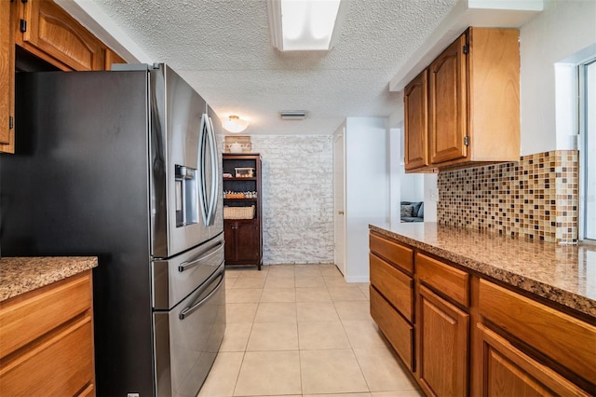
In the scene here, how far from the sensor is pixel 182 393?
135cm

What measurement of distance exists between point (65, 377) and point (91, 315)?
0.22 m

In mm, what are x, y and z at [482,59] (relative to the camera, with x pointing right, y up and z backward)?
(1087, 819, -1493)

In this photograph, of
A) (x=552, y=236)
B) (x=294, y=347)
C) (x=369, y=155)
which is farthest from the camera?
(x=369, y=155)

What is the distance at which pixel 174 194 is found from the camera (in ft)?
4.31

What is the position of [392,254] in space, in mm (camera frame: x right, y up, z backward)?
(658, -392, -1767)

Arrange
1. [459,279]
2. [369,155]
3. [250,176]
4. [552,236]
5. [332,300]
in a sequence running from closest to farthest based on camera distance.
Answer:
[459,279] < [552,236] < [332,300] < [369,155] < [250,176]

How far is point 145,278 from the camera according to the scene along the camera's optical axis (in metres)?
1.22

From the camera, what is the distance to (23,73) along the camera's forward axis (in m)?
1.19

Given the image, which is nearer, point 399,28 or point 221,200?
point 399,28

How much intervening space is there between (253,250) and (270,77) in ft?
8.77

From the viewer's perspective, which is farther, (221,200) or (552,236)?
(221,200)

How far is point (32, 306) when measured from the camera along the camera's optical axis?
2.72 feet

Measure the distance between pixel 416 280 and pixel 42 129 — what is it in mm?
2089

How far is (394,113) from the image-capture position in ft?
11.0

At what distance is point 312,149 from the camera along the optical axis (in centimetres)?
447

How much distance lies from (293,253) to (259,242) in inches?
28.0

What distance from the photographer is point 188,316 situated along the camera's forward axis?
140 cm

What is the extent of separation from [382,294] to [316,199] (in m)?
2.61

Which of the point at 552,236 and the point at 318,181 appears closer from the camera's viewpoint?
the point at 552,236

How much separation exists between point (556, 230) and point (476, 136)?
628 millimetres

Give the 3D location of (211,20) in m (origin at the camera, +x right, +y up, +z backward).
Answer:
(-0.52, 1.08, -1.53)

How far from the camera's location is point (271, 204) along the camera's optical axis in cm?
448
